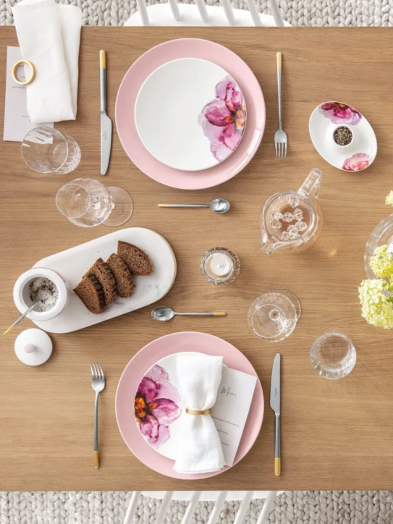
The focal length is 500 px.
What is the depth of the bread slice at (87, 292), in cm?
109.0
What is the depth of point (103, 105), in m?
1.13
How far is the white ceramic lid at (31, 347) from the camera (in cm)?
110.4
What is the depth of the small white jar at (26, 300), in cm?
103.5
